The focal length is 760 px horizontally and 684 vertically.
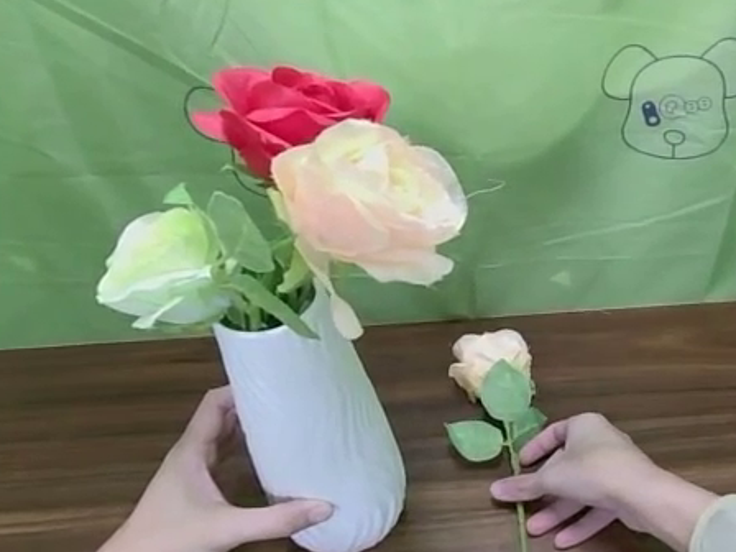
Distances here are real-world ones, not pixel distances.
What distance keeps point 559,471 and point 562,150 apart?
27.2cm

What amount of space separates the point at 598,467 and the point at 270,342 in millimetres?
238

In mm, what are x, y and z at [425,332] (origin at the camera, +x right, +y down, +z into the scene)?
(57, 61, 752)

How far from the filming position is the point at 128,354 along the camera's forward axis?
2.501ft

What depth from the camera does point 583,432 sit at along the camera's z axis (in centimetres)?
52.7

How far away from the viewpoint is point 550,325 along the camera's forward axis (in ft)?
2.330

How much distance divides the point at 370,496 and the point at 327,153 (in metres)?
0.297

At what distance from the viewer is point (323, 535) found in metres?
0.514

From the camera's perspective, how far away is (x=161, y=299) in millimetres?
381

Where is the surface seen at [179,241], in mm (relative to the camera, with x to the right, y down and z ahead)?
(-86, -19, 388)

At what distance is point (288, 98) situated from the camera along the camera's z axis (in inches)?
13.31

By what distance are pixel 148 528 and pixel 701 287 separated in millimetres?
502

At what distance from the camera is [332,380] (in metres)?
0.436

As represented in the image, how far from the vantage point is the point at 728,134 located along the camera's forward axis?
0.568m

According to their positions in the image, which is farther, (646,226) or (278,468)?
(646,226)

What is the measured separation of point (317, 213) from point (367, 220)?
0.024m

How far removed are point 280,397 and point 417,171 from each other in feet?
0.603

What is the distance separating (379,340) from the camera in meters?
0.761

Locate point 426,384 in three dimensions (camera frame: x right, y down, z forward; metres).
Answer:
(0.054, 0.110, 0.704)
